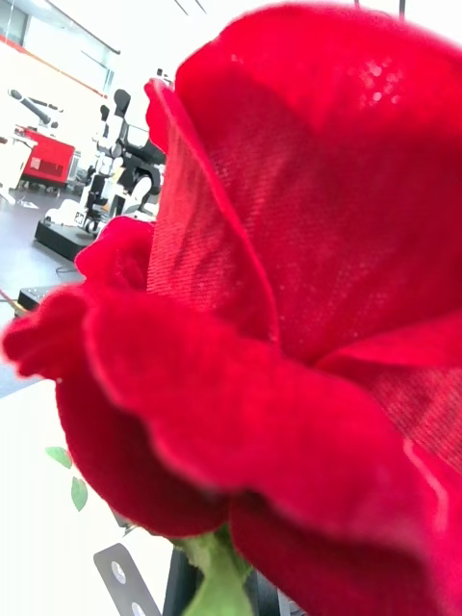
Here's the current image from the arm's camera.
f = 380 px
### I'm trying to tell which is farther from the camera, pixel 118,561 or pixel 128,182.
pixel 128,182

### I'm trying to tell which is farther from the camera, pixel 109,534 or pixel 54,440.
pixel 54,440

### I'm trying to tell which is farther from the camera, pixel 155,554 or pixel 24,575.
pixel 155,554

